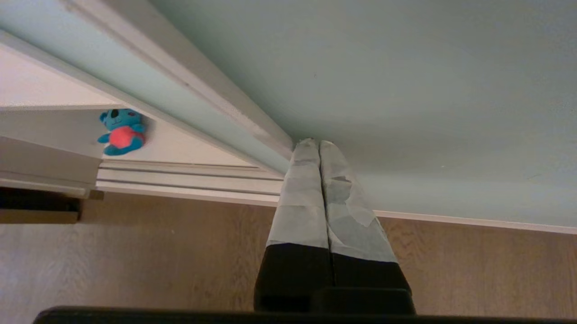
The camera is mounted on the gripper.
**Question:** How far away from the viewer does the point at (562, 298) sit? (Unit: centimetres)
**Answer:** 67.3

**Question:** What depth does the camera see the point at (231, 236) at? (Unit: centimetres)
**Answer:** 89.4

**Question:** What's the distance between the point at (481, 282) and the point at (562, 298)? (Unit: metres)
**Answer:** 0.167

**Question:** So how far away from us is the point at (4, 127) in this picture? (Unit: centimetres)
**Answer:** 73.9

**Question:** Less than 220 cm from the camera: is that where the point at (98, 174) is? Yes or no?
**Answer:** yes

